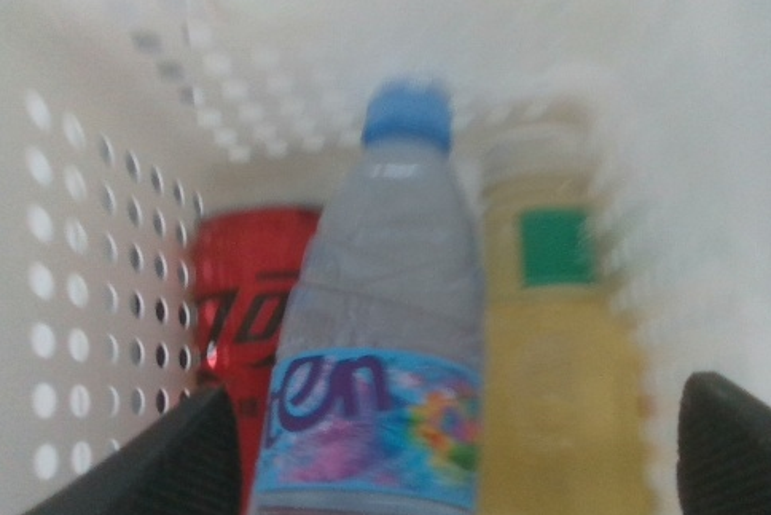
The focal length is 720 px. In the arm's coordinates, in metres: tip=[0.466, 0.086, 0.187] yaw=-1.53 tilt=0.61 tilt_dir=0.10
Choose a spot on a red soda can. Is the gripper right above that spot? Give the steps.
Red soda can: pixel (242, 321)
Spot straight below the gripper: (470, 422)
Error right in the image ≈ -0.087 m
Error up in the image ≈ 0.043 m
Image right, in the arm's axes = (cos(yaw), sin(yaw)) = (cos(-1.53), sin(-1.53)) = (0.041, -0.999)
Image up, in the arm's axes = (-sin(yaw), cos(yaw)) = (0.999, 0.041)
Move = error right × image right + error up × image up = -0.087 × (0.041, -0.999) + 0.043 × (0.999, 0.041) = (0.039, 0.089) m
New position = tip + move = (0.466, 0.086) + (0.039, 0.089) = (0.505, 0.175) m
Length of the move = √(0.039² + 0.089²) = 0.097 m
Lined up (within 0.02 m)? 0.097 ≥ 0.02, so no
